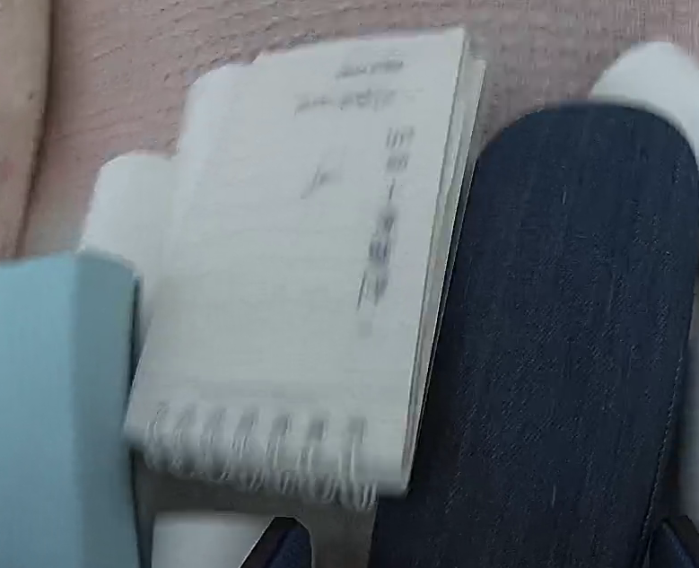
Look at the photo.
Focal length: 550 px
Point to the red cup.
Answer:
no red cup in view
